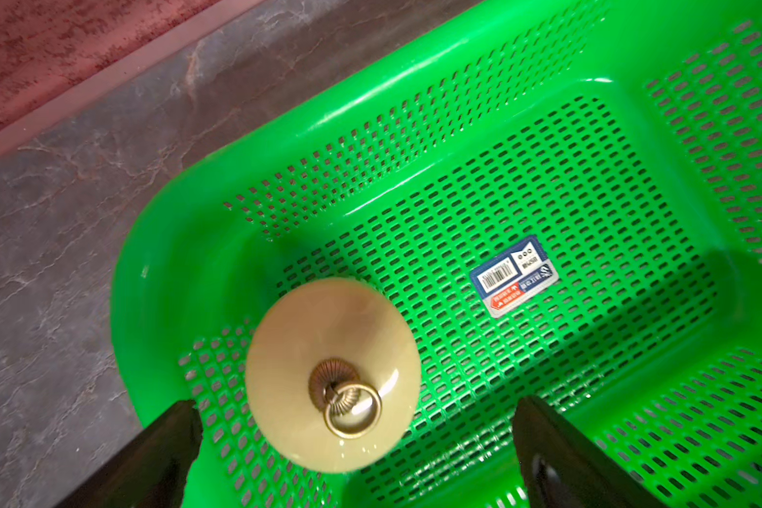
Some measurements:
(1) Splitting the image down the middle, would the left piece hold less or more of the green basket at x=605, y=117 than the right piece? Format: JSON
Solution: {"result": "less"}
(2) Which side of the photo is the sticker at x=518, y=273 not on, left or right? Format: JSON
Solution: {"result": "left"}
